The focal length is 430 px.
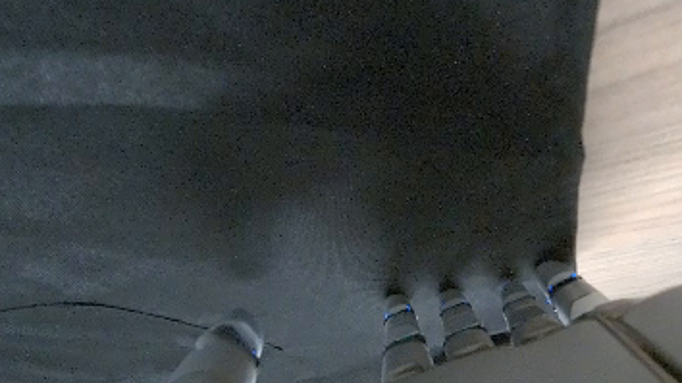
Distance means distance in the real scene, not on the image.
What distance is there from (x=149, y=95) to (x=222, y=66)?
0.052 ft

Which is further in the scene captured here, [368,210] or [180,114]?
[368,210]

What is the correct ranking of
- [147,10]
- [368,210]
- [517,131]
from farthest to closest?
[368,210]
[517,131]
[147,10]

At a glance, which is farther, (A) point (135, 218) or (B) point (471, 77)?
(A) point (135, 218)

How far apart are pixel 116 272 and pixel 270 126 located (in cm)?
9.1

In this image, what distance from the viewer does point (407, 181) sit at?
4.14 inches

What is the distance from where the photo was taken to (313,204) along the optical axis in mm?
114

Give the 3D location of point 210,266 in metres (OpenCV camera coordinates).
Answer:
(-0.042, 0.023, 0.146)

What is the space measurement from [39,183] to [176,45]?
2.24 inches

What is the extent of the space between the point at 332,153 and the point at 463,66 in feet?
0.109

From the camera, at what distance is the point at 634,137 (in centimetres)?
10.6

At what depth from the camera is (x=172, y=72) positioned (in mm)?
81

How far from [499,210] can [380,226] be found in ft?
0.112

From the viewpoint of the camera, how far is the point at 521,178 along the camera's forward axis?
0.343 ft

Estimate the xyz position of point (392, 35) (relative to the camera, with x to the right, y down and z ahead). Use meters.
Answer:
(0.009, -0.023, 0.073)

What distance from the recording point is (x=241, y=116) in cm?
8.9

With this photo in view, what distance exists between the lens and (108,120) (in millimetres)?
91

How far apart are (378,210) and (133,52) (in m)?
0.063

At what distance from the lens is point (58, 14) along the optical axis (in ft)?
0.242

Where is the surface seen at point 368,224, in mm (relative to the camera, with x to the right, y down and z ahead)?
(8, 9, 121)

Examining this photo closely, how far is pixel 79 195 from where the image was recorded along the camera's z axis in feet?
0.369

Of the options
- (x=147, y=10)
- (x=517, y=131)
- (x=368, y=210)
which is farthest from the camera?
(x=368, y=210)

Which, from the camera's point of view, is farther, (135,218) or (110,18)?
(135,218)
